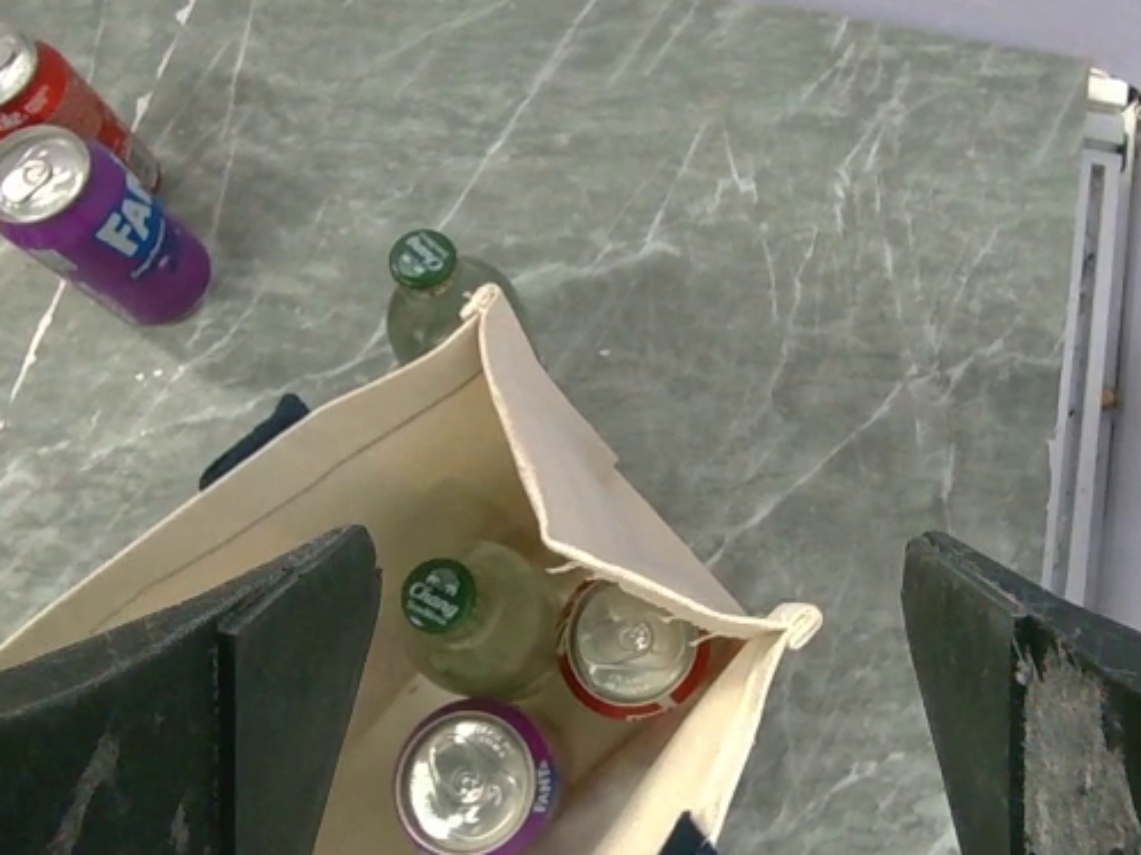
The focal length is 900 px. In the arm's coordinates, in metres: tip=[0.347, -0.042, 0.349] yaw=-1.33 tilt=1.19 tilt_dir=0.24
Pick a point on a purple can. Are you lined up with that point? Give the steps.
Purple can: at (95, 228)
Going straight down, the gripper lands at: (666, 604)
Gap right in the picture: about -0.287 m
Gap up in the picture: about 0.202 m
Picture right, in the arm's axes = (cos(yaw), sin(yaw)) = (cos(-1.33), sin(-1.33)) = (0.238, -0.971)
Picture up, in the arm's axes = (-sin(yaw), cos(yaw)) = (0.971, 0.238)
Move = gap right * picture right + gap up * picture up = -0.287 * (0.238, -0.971) + 0.202 * (0.971, 0.238) = (0.128, 0.327) m
Goal = tip + move = (0.347, -0.042) + (0.128, 0.327) = (0.475, 0.285) m
Length of the move = sqrt(0.128^2 + 0.327^2) = 0.351 m
Lined up (within 0.02 m)? 0.351 >= 0.02, so no
